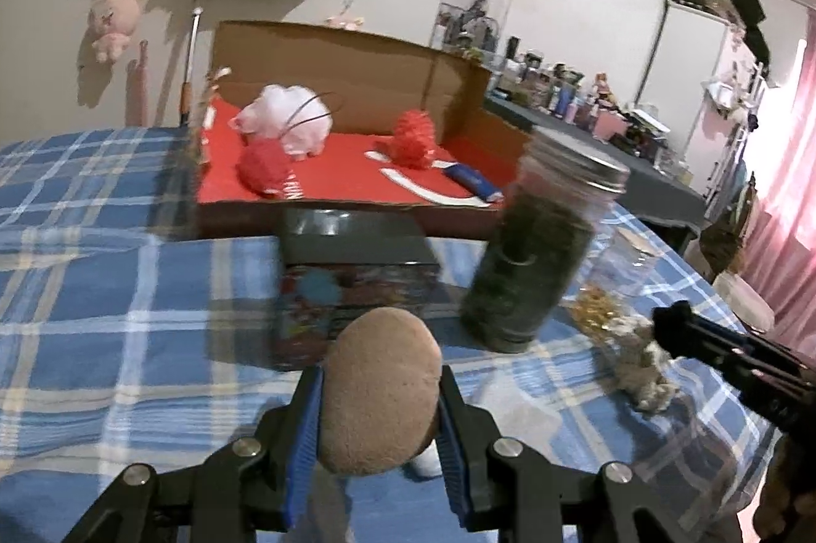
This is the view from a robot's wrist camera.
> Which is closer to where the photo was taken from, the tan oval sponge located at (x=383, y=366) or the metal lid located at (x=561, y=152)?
The tan oval sponge.
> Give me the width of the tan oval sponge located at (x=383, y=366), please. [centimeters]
Something like 3.4 centimetres.
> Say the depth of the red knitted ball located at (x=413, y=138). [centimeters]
40.4 centimetres, roughly.
